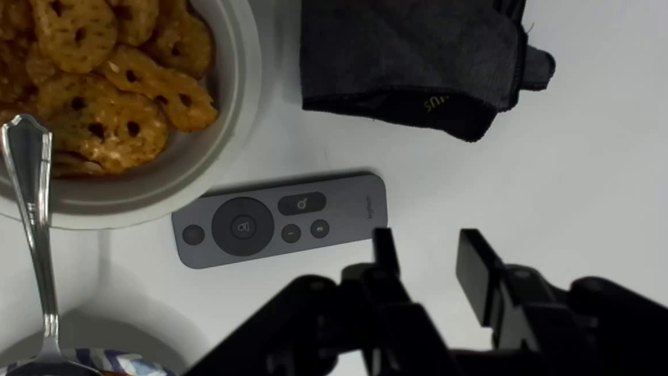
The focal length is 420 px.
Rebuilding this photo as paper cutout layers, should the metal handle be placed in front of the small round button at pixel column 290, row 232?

yes

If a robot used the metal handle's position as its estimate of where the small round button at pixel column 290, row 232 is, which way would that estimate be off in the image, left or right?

left

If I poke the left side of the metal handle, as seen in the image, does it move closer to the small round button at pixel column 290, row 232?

yes

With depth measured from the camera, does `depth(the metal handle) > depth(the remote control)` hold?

no

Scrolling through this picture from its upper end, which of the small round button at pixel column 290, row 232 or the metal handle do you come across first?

the metal handle

